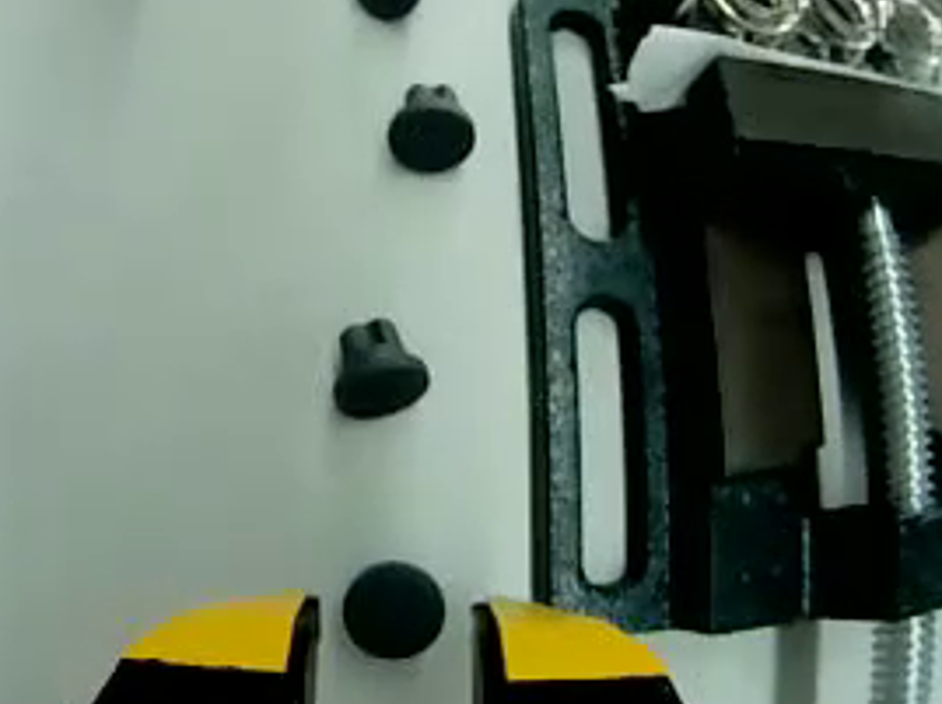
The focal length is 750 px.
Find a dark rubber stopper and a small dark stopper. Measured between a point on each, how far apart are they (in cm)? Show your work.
Dark rubber stopper: at (390, 614), depth ~ 12.4 cm
Small dark stopper: at (428, 134), depth ~ 15.8 cm
Gap in the image plane ~ 9.2 cm
Depth gap = 15.8 - 12.4 = 3.4 cm
Total distance = sqrt(gap in the image plane**2 + depth gap**2) = sqrt(9.2**2 + 3.4**2) = 9.8 cm
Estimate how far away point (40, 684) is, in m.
0.127
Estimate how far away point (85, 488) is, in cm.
14.2
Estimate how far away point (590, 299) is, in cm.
15.3
